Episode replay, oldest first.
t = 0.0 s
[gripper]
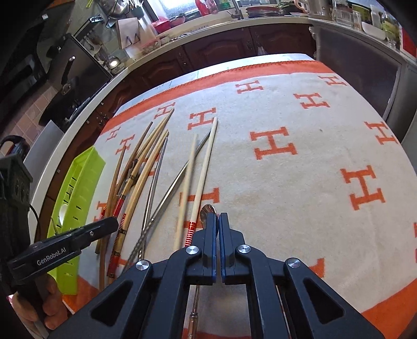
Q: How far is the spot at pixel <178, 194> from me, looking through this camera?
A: 17.7cm.
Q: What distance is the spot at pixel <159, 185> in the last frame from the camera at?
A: 19.4cm.
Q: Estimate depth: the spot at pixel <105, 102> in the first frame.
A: 55.6cm.
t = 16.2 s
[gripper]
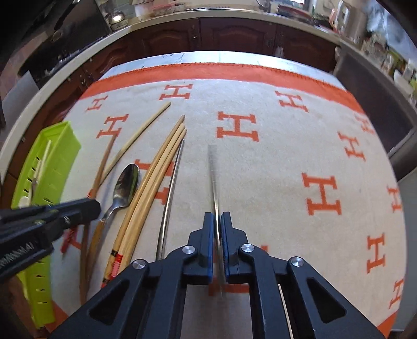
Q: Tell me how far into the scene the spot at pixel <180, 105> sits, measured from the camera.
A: 19.6cm.
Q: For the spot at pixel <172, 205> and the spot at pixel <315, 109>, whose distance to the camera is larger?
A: The spot at pixel <315, 109>.
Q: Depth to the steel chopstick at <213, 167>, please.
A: 15.3cm.
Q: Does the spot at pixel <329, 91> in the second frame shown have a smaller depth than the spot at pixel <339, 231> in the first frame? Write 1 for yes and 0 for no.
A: 0
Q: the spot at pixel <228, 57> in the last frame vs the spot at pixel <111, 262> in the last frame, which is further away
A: The spot at pixel <228, 57> in the last frame.
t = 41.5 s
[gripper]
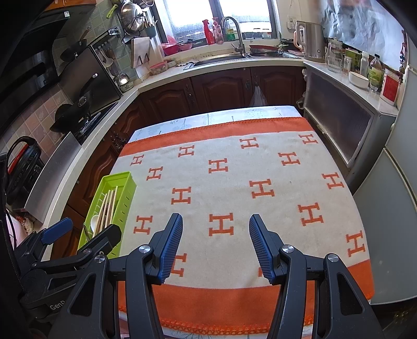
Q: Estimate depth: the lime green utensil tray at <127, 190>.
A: 36.0cm.
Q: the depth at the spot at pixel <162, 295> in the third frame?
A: 22.0cm.
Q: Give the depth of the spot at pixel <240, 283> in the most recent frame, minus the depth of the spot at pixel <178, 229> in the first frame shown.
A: 6.7cm.
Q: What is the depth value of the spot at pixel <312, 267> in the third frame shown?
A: 6.4cm.
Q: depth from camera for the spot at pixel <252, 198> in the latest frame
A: 31.5cm.
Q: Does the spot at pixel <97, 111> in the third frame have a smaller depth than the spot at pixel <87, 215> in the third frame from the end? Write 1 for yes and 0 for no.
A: 0
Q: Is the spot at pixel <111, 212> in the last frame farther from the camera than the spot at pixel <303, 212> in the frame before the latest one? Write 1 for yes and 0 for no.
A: 1
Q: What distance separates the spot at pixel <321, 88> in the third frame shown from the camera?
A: 63.2cm.
